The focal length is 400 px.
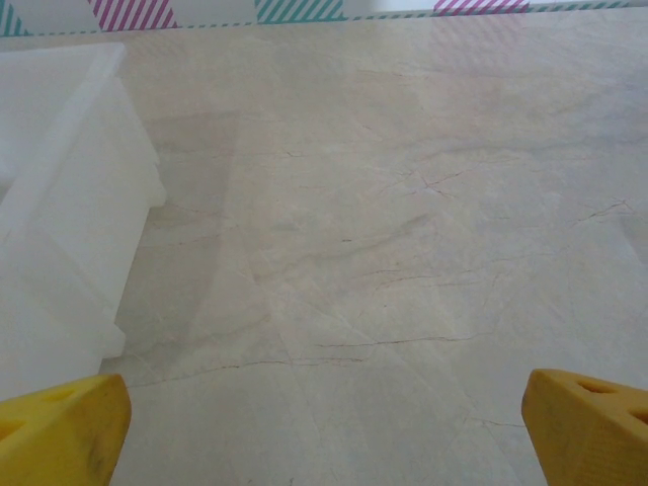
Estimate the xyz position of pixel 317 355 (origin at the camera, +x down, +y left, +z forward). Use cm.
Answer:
(4.7, 0.1, 16.6)

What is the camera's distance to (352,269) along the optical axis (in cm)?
19.2

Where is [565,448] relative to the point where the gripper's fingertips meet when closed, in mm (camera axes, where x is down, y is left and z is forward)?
(6, -48, -13)

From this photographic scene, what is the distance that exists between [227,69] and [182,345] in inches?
9.70

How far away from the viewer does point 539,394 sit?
88mm

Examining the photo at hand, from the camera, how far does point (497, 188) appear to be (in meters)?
0.217

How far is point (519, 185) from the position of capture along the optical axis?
0.712ft

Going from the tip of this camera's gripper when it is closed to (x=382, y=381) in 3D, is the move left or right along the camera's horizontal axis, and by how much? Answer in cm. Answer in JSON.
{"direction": "right", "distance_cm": 2.3}

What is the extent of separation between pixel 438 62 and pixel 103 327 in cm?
29.2

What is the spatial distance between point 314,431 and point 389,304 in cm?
6.3

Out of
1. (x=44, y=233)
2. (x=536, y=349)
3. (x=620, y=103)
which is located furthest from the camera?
(x=620, y=103)

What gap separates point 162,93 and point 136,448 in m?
0.263

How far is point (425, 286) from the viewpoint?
183mm

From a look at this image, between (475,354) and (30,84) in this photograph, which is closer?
(475,354)

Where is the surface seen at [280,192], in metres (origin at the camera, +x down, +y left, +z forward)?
(-0.030, 0.022, 0.230)

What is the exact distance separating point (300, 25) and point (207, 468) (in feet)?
1.218

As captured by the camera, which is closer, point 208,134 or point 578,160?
point 578,160

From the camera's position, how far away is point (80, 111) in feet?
0.513

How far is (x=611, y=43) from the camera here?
12.05 inches

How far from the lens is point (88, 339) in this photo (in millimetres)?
153

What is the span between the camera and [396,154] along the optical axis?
0.797 feet

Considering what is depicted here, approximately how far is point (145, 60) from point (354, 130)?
221 millimetres

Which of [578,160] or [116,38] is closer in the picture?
[578,160]

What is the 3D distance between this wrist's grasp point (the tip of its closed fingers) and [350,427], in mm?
65

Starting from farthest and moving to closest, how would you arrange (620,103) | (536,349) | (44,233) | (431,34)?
(431,34) > (620,103) > (536,349) > (44,233)

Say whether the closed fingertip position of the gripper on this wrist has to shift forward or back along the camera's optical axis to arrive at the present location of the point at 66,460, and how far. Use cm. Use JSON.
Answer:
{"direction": "back", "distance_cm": 2.1}

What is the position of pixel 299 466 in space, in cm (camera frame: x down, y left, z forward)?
(7.9, 0.7, 14.1)
